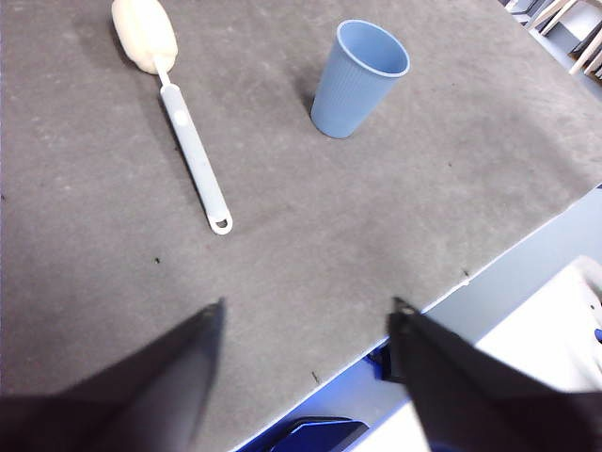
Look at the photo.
The gap between the jaw tips and the handle at column 216, row 209 is about 266 millimetres.
In gripper coordinates, the vertical delta from the gripper's pointing axis to the cup at column 369, row 51 is 88 millimetres up.
To line the gripper up with the cup at column 369, row 51, it needs to move 69 millimetres right.
